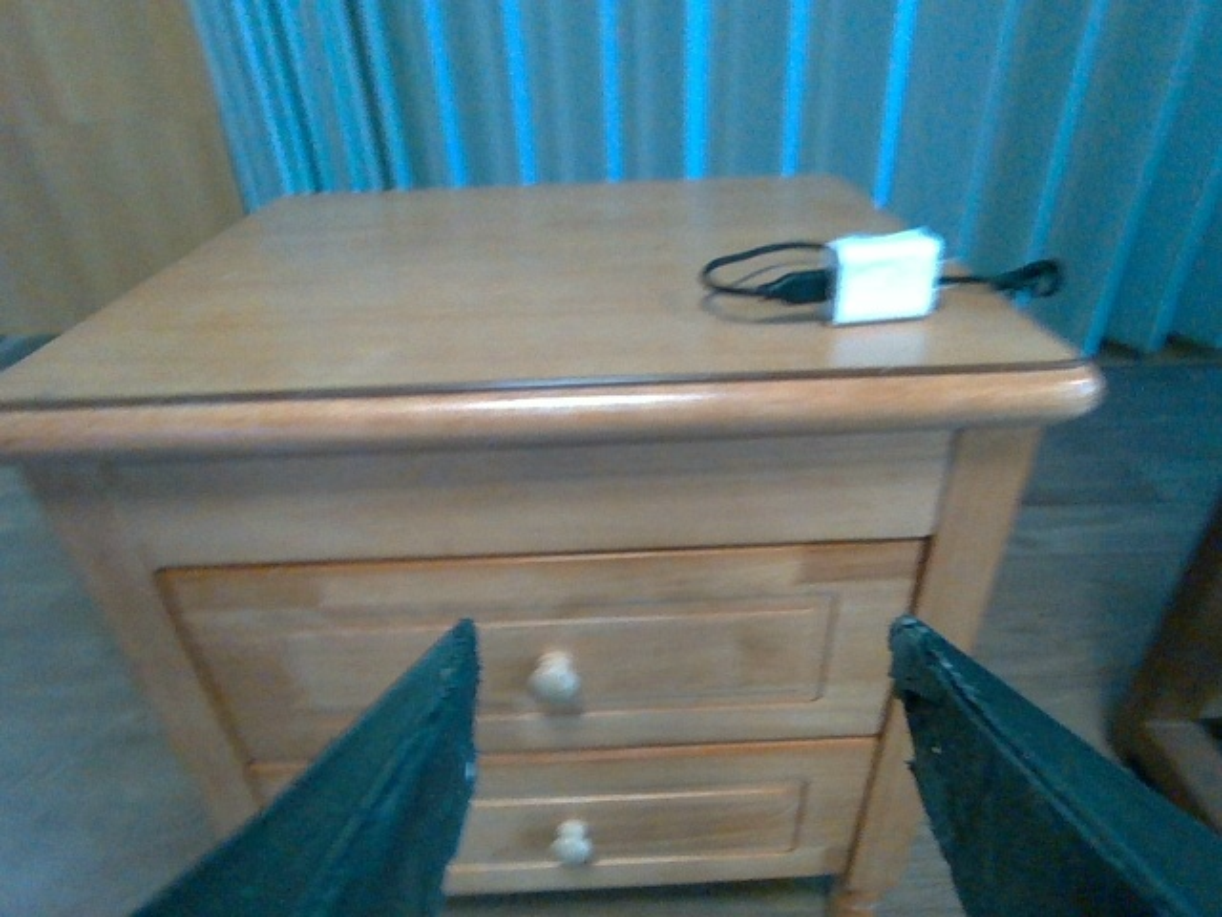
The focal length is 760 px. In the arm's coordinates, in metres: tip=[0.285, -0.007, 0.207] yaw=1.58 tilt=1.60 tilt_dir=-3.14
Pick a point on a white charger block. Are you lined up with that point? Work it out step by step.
White charger block: pixel (884, 272)
Where the gripper would land, going straight down: (677, 912)
Error right in the picture ≈ 0.112 m
Error up in the picture ≈ 0.259 m
Picture right, in the arm's axes = (cos(yaw), sin(yaw)) = (cos(1.58), sin(1.58)) = (-0.009, 1.000)
Picture up, in the arm's axes = (-sin(yaw), cos(yaw)) = (-1.000, -0.009)
Move = error right × picture right + error up × picture up = 0.112 × (-0.009, 1.000) + 0.259 × (-1.000, -0.009) = (-0.260, 0.110) m
Goal = tip + move = (0.285, -0.007) + (-0.260, 0.110) = (0.025, 0.103) m
Distance to move = √((-0.260)² + 0.110²) = 0.282 m
Lined up (within 0.02 m)? 0.282 ≥ 0.02, so no
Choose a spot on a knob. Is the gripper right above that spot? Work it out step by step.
Knob: pixel (554, 679)
Where the gripper would land, going straight down: (677, 912)
Error right in the picture ≈ -0.049 m
Error up in the picture ≈ 0.213 m
Picture right, in the arm's axes = (cos(yaw), sin(yaw)) = (cos(1.58), sin(1.58)) = (-0.009, 1.000)
Picture up, in the arm's axes = (-sin(yaw), cos(yaw)) = (-1.000, -0.009)
Move = error right × picture right + error up × picture up = -0.049 × (-0.009, 1.000) + 0.213 × (-1.000, -0.009) = (-0.213, -0.051) m
Goal = tip + move = (0.285, -0.007) + (-0.213, -0.051) = (0.072, -0.058) m
Distance to move = √((-0.213)² + (-0.051)²) = 0.219 m
Lined up (within 0.02 m)? 0.219 ≥ 0.02, so no
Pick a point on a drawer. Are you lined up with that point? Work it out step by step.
Drawer: pixel (736, 644)
Where the gripper would land, going straight down: (677, 912)
Error right in the picture ≈ 0.045 m
Error up in the picture ≈ 0.228 m
Picture right, in the arm's axes = (cos(yaw), sin(yaw)) = (cos(1.58), sin(1.58)) = (-0.009, 1.000)
Picture up, in the arm's axes = (-sin(yaw), cos(yaw)) = (-1.000, -0.009)
Move = error right × picture right + error up × picture up = 0.045 × (-0.009, 1.000) + 0.228 × (-1.000, -0.009) = (-0.228, 0.043) m
Goal = tip + move = (0.285, -0.007) + (-0.228, 0.043) = (0.057, 0.036) m
Distance to move = √((-0.228)² + 0.043²) = 0.232 m
Lined up (within 0.02 m)? 0.232 ≥ 0.02, so no
